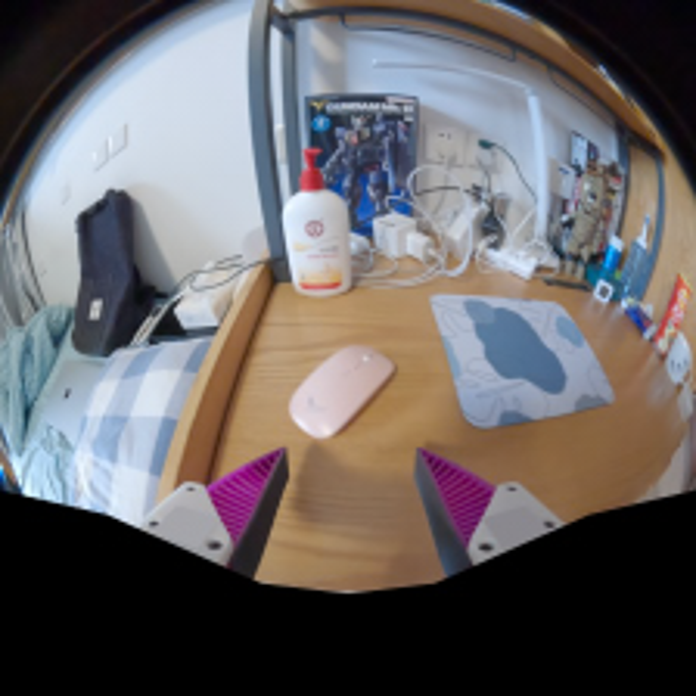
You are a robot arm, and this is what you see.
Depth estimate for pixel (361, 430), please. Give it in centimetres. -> The z-distance from the camera to pixel (361, 430) is 24.5 centimetres.
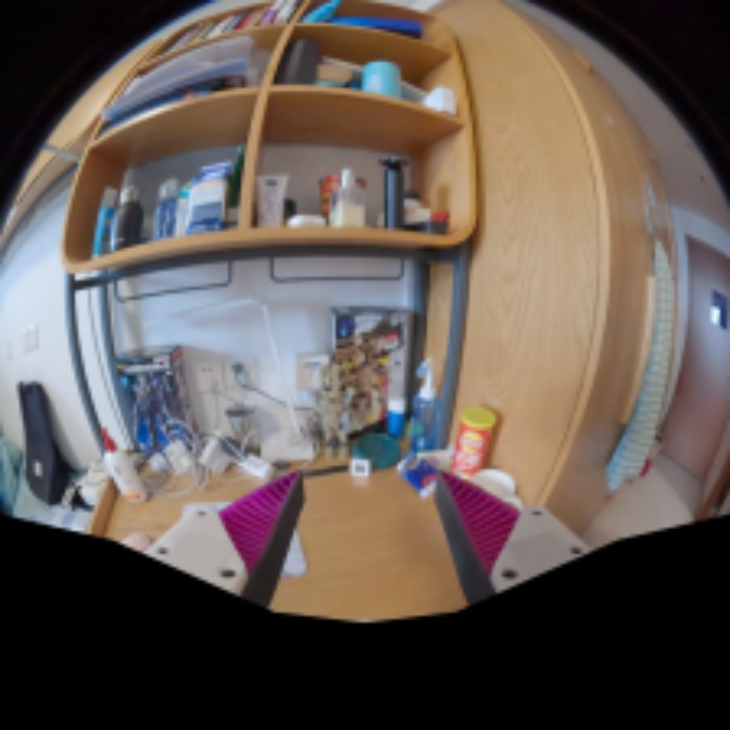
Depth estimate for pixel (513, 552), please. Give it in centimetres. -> The z-distance from the camera to pixel (513, 552) is 6.9 centimetres.
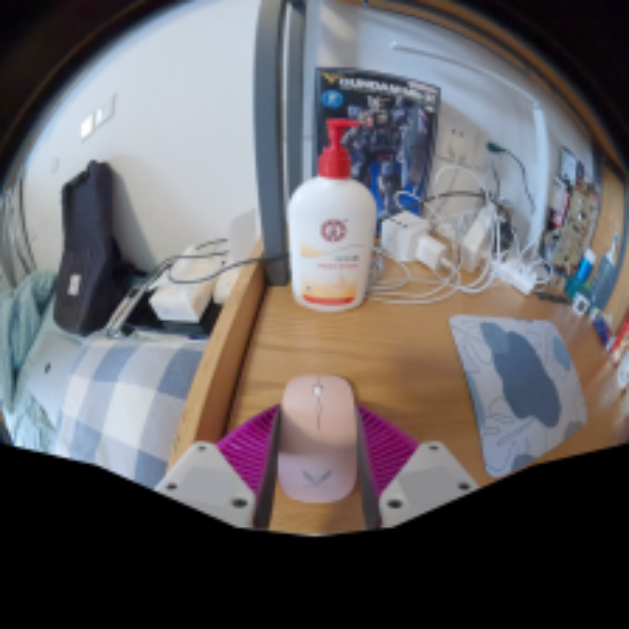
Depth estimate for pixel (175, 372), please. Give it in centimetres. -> The z-distance from the camera to pixel (175, 372) is 26.5 centimetres.
